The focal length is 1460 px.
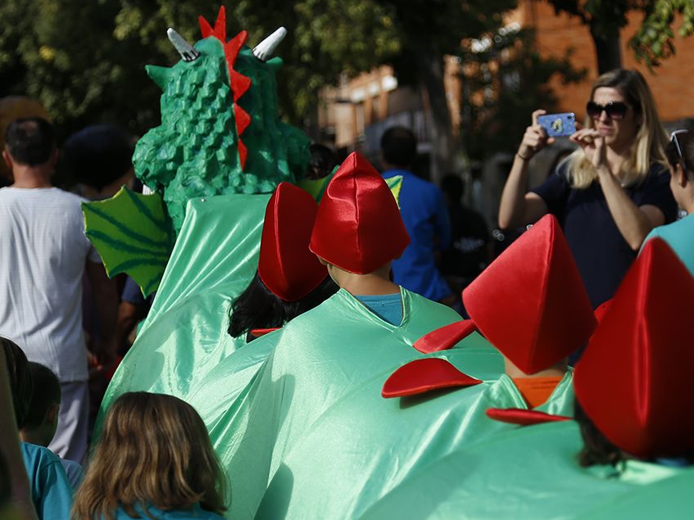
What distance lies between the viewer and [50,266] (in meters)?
5.65

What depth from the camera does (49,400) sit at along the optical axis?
13.9 ft

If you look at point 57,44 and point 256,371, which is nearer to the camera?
point 256,371

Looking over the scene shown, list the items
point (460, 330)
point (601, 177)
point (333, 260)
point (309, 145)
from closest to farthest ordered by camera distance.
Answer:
point (460, 330), point (333, 260), point (601, 177), point (309, 145)

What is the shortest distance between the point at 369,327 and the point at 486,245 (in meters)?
6.45

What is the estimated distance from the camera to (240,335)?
4.63m

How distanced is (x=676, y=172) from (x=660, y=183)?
73 centimetres

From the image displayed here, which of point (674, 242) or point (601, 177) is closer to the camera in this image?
point (674, 242)

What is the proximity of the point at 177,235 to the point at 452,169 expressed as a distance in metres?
14.7

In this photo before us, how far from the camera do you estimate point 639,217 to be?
4.91 metres

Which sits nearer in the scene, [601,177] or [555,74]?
[601,177]

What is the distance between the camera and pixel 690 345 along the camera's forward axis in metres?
2.02

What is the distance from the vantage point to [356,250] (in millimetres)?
3870

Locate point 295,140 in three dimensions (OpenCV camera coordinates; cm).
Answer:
(-20, -47, 579)

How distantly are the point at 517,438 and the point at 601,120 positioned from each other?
9.75 ft

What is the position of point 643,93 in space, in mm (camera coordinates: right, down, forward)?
(1061, -595, 5185)

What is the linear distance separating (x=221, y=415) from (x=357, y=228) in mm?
721

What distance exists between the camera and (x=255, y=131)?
5.62 metres

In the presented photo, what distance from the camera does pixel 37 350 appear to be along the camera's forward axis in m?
5.61

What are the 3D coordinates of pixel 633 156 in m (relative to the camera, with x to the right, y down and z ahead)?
(1.03, -0.37, 5.22)

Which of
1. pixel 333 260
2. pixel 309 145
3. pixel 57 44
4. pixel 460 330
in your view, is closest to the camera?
pixel 460 330

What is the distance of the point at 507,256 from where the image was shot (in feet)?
9.33

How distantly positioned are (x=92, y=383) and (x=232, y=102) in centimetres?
183
